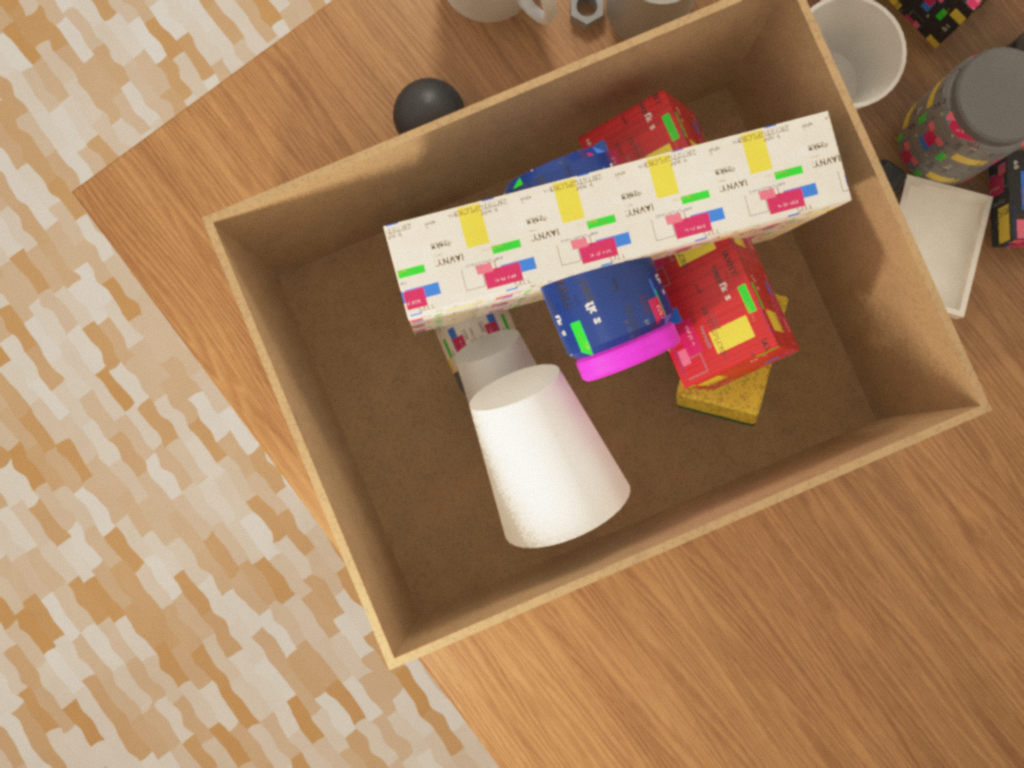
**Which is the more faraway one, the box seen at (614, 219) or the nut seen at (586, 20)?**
nut

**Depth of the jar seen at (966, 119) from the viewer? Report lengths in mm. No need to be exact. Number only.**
862

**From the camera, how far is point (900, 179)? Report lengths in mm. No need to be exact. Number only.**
960

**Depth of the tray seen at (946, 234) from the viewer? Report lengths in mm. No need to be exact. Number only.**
983

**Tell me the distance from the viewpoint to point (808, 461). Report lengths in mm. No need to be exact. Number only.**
865

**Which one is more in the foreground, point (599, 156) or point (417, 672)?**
point (599, 156)

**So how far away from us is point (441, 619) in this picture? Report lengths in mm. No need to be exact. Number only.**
859

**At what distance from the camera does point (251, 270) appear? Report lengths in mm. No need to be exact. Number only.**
842

